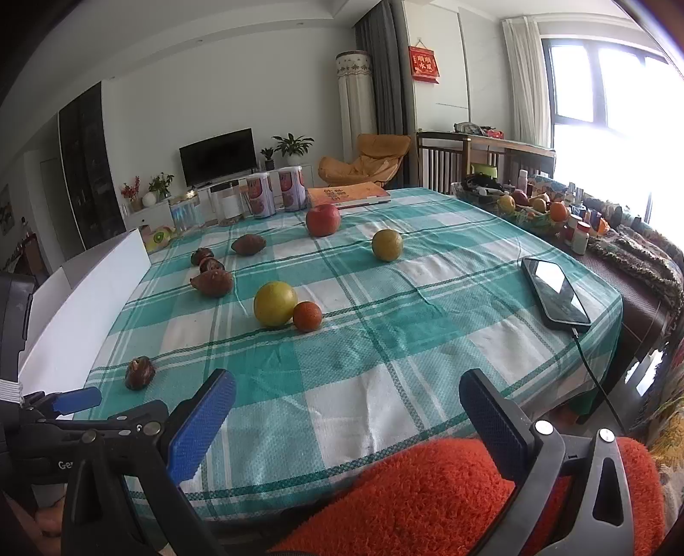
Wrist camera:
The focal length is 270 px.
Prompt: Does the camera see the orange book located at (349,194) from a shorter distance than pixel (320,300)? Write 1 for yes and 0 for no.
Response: 0

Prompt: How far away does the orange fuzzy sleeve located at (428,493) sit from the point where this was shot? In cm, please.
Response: That's 9.9 centimetres.

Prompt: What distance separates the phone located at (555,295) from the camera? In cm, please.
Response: That's 26.9 centimetres.

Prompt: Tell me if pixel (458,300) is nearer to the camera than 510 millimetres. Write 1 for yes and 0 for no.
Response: 1

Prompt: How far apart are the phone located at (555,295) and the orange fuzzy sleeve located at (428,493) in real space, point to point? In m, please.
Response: ~0.309 metres

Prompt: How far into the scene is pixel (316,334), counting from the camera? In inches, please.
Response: Depth: 10.9 inches.

